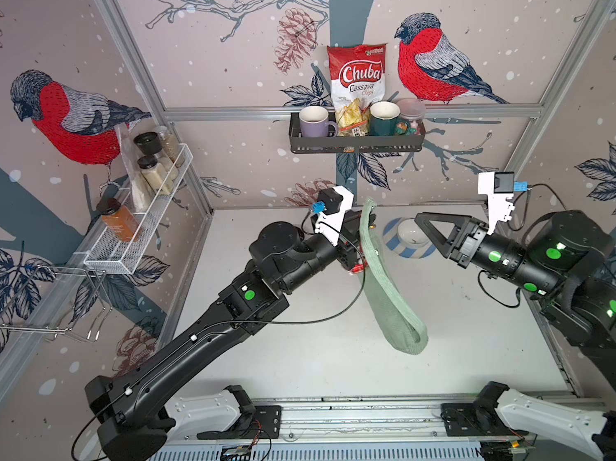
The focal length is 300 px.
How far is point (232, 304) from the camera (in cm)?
44.4
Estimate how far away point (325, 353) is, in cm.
86.3
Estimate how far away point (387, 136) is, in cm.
85.4
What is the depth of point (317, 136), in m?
0.851
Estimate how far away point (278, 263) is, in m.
0.422
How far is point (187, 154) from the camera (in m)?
0.919
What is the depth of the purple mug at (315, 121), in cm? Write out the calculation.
Physical span ≈ 8.8 cm
Endpoints: (299, 121), (331, 121)
Apparent span = 331 − 299 = 32 px
Depth = focal length × physical span / apparent span = 300 × 8.8 / 32 = 82.5 cm
